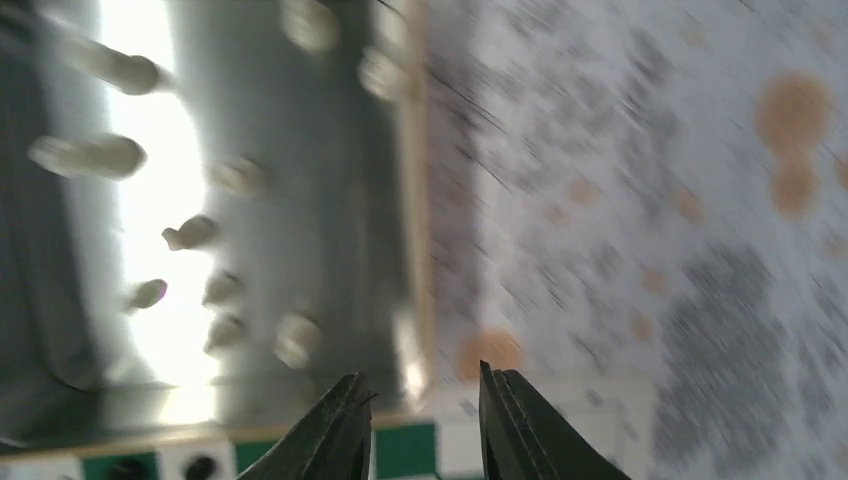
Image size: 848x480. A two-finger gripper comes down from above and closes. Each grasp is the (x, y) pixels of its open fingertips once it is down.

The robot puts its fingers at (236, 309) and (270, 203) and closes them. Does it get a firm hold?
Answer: No

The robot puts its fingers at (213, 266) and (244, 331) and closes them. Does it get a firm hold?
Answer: No

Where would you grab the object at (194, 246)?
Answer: [[173, 199], [206, 268]]

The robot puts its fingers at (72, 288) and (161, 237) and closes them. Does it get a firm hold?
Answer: No

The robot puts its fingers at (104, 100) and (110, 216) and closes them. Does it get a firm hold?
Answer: Yes

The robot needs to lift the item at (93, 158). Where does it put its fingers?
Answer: [[65, 177], [146, 143]]

